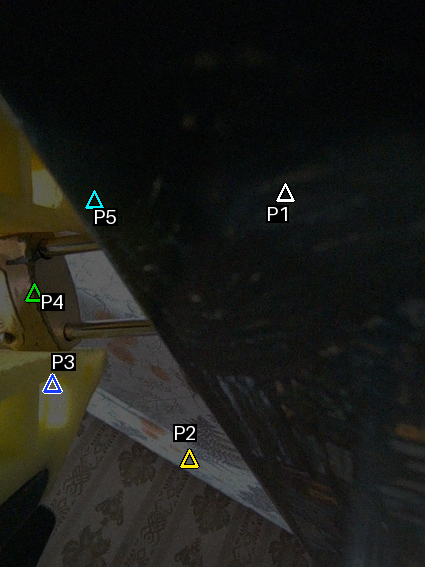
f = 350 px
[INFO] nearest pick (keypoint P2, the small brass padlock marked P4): the small brass padlock marked P4
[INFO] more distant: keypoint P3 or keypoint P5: keypoint P3
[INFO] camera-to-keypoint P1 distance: 4.1 cm
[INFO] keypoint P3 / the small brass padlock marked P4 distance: 2.1 cm
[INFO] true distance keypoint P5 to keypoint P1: 2.8 cm
